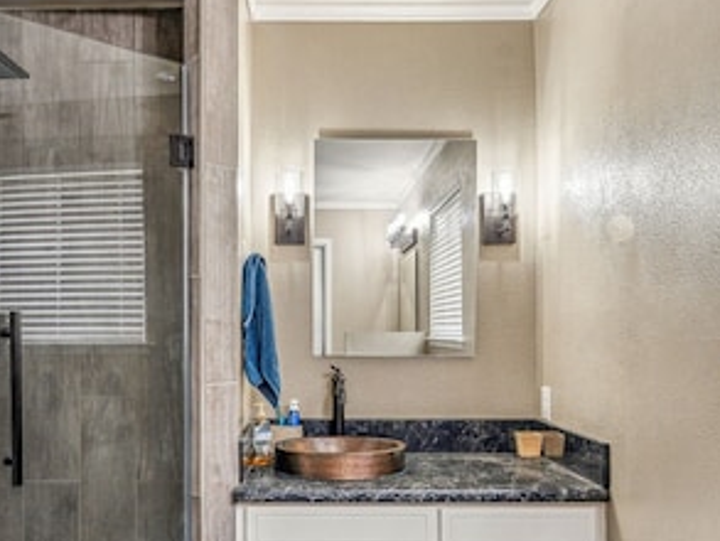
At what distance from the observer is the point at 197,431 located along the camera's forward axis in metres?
2.24

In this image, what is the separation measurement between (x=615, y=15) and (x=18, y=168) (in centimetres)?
173

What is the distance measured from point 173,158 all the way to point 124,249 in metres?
0.31

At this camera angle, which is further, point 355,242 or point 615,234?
point 355,242

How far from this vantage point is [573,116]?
2.69 meters

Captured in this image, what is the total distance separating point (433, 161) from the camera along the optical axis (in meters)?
3.04

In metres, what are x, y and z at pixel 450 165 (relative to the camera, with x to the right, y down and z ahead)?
(0.34, -0.39, 3.05)

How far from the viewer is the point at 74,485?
2.07 metres

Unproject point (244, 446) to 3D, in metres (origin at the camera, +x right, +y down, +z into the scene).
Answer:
(-0.39, 0.59, 2.52)

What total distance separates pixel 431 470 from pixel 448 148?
4.06 ft

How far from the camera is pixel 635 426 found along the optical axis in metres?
2.15

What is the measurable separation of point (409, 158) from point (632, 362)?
124 centimetres

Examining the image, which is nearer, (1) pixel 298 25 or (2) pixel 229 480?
(2) pixel 229 480

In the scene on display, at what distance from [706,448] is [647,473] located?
346 millimetres

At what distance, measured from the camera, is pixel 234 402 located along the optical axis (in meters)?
2.31

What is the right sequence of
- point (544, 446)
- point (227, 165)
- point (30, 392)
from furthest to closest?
point (544, 446) > point (227, 165) > point (30, 392)

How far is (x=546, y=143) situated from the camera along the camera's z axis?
2.99m

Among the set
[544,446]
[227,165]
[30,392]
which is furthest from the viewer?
[544,446]

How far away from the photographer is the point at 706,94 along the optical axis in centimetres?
181

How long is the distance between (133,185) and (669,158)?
1.44 meters

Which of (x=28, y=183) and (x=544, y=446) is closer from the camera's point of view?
(x=28, y=183)

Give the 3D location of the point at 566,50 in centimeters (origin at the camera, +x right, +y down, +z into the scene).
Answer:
(70, -74, 277)

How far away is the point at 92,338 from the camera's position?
2.13 m
